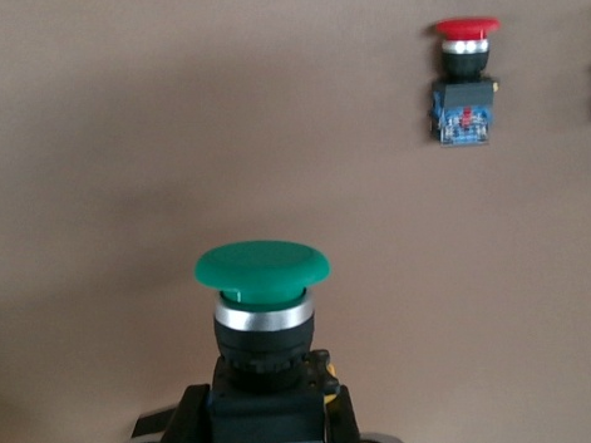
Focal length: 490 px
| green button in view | yes |
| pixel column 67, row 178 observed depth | 35.0 cm |
